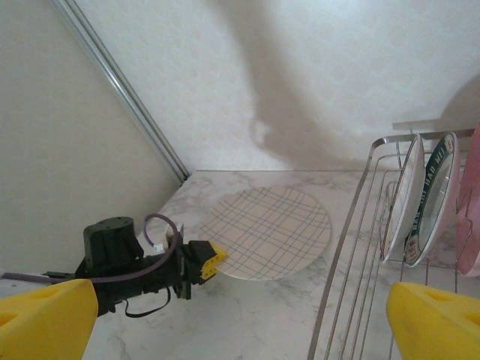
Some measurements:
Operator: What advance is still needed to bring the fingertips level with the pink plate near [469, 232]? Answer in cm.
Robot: 18.7
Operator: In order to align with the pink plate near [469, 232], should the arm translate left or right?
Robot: right
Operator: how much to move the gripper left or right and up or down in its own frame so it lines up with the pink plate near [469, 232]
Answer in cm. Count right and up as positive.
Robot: 23.5, -10.2
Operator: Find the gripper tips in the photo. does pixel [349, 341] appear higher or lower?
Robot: lower
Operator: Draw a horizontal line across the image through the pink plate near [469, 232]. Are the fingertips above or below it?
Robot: below
